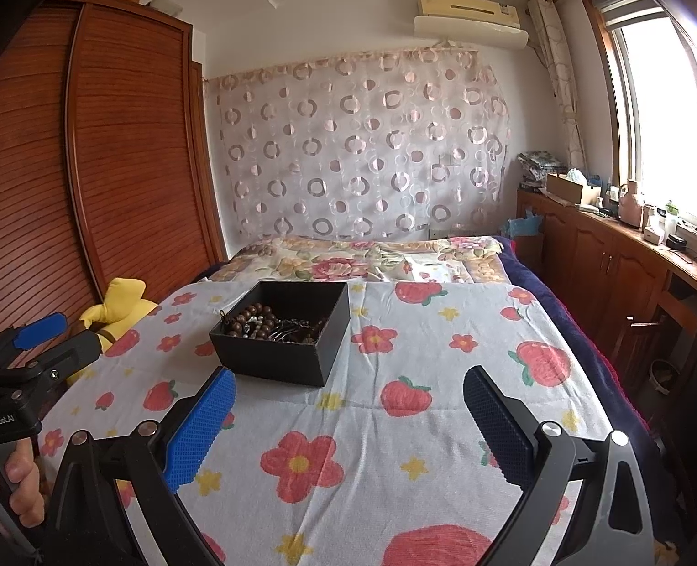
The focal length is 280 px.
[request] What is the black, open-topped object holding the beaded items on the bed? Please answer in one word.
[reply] Box
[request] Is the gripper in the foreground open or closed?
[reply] It is open.
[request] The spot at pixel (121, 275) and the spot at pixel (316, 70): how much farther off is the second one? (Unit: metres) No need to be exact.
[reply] 0.9
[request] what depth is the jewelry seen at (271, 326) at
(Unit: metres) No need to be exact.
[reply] 0.3
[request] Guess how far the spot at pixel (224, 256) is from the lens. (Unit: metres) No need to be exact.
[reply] 2.4
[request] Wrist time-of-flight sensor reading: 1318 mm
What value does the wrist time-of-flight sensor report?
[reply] The wrist time-of-flight sensor reports 1318 mm.
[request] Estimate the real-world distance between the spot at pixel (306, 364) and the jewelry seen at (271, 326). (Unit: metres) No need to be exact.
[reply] 0.1
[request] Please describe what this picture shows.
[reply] The picture shows a bedroom in which a black box of beaded items rests on a bed covered with a white floral and strawberry-patterned sheet, with gripper jaws in the foreground.
